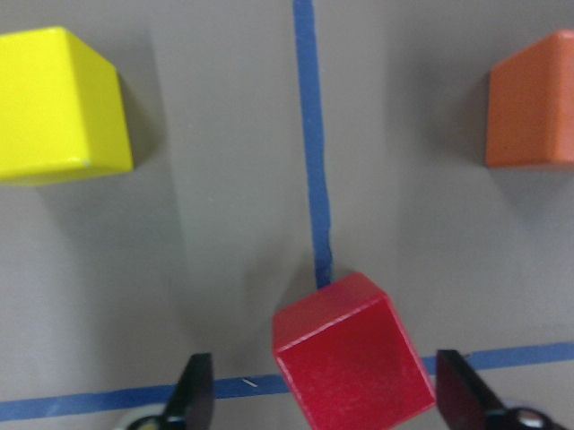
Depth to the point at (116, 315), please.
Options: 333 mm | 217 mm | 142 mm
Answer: 217 mm
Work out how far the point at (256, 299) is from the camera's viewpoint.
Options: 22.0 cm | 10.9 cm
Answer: 22.0 cm
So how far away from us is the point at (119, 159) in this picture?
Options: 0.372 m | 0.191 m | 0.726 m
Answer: 0.191 m
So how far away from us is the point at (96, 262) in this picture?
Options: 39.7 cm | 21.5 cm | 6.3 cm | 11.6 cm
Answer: 21.5 cm
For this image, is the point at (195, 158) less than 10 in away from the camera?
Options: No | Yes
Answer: Yes
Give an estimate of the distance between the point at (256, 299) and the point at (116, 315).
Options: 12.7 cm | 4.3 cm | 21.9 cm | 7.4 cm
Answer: 7.4 cm
